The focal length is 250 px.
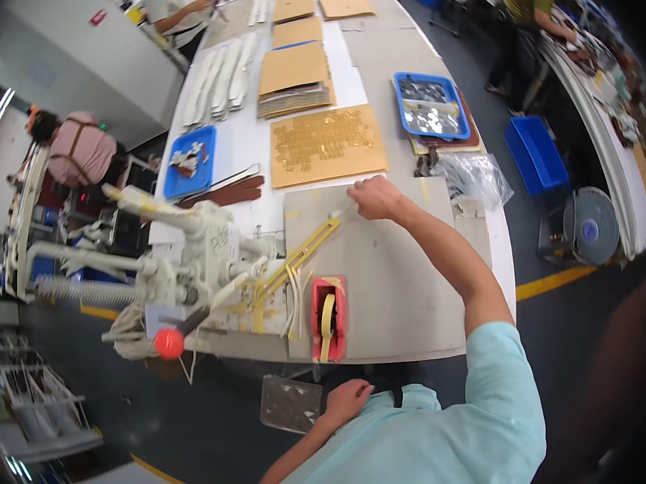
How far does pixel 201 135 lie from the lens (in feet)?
2.587

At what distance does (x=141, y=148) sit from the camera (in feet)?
4.907

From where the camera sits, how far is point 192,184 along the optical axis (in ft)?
2.554

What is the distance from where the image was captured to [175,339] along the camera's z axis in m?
0.216

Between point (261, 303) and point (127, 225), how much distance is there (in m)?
1.613

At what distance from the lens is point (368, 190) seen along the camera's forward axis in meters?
0.510

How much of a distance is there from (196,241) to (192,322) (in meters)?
0.186

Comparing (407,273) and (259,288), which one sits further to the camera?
(259,288)

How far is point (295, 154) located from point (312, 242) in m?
0.300

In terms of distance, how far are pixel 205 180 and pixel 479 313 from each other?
2.731 ft

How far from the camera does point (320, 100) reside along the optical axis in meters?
0.743

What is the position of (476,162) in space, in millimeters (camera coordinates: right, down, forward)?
(457, -226, 598)

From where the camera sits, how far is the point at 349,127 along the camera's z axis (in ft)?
2.411

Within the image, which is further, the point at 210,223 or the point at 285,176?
the point at 285,176

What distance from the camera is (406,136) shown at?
68.8 cm

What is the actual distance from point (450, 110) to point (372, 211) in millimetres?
476

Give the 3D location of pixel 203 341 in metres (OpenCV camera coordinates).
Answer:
(-0.379, 0.330, 0.691)

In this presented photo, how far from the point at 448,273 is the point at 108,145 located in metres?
1.613

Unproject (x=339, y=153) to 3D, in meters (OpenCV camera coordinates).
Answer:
(0.054, -0.267, 0.720)

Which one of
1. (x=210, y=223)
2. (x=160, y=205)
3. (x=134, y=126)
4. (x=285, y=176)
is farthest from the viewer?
(x=134, y=126)

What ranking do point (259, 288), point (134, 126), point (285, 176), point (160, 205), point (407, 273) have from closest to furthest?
point (160, 205) → point (407, 273) → point (259, 288) → point (285, 176) → point (134, 126)

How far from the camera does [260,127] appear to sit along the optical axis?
0.787 m
